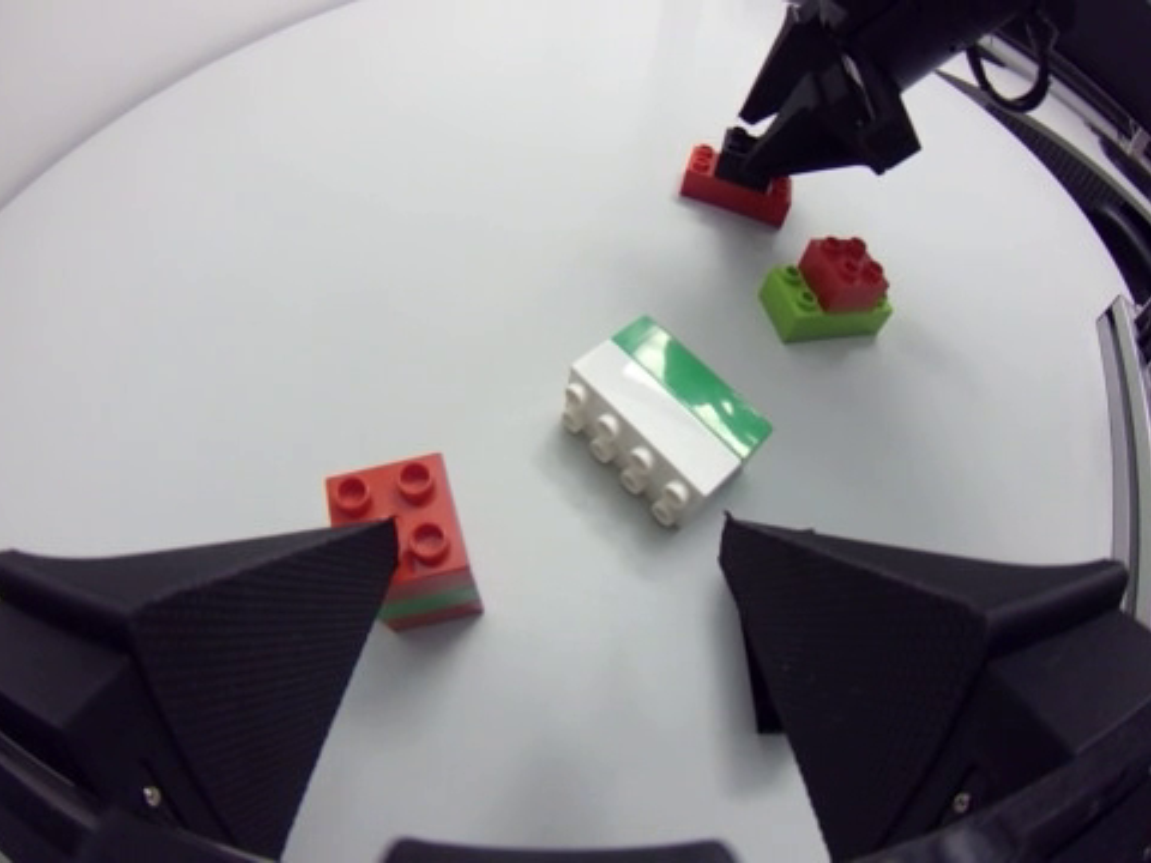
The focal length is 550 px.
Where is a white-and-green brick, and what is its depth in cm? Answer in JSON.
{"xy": [667, 423], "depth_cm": 17.4}
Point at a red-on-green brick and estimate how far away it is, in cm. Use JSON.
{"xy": [408, 535], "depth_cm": 11.9}
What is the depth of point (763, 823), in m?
0.13
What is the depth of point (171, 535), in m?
0.17
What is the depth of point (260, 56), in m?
0.42
